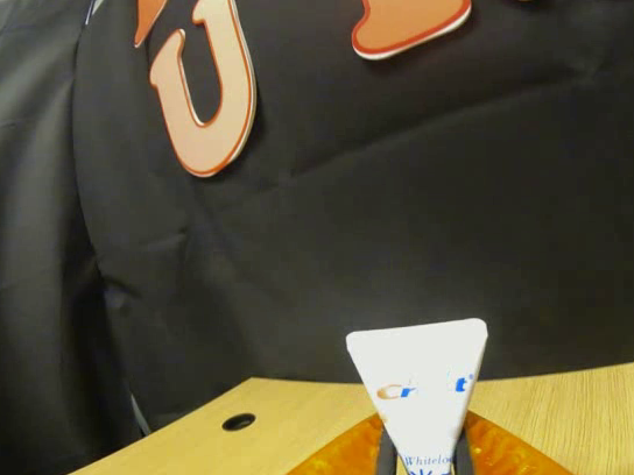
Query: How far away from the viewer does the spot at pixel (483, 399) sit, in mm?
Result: The depth is 322 mm.
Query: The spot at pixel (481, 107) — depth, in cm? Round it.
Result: About 26 cm from the camera.
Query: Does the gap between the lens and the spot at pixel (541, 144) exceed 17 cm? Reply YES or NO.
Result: YES
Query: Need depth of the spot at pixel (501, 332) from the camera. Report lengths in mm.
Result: About 320 mm from the camera.
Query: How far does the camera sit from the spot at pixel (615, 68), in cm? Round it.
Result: Its depth is about 18 cm.
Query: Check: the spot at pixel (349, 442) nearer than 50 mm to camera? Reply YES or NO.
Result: NO
